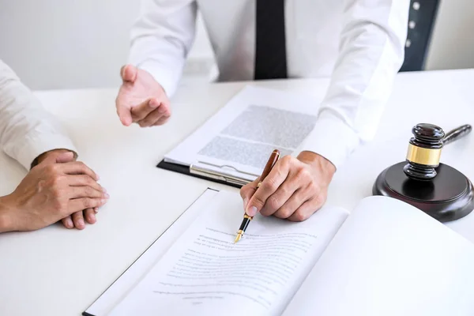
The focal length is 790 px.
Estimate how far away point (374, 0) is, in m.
1.151
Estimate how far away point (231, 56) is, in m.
1.449
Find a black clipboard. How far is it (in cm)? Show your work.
Pixel: (188, 173)
Edges: (158, 163), (240, 187)
Size in the image = sqrt((240 - 158)^2 + (187 - 163)^2) = 85 px
Real size: about 12.0 cm
Distance = focal length * real size / size in the image = 790 * 12.0 / 85 = 111.5 cm
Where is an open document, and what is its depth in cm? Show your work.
Pixel: (245, 135)
Edges: (161, 167), (319, 100)
Size in the image = sqrt((319 - 161)^2 + (167 - 100)^2) = 172 px
Real size: about 25.4 cm
Distance = focal length * real size / size in the image = 790 * 25.4 / 172 = 116.7 cm
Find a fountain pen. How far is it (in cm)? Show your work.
Pixel: (261, 178)
Edges: (235, 242), (276, 149)
Size in the image = sqrt((276 - 235)^2 + (242 - 149)^2) = 102 px
Real size: about 12.9 cm
Distance = focal length * real size / size in the image = 790 * 12.9 / 102 = 99.9 cm
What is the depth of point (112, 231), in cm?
99.2
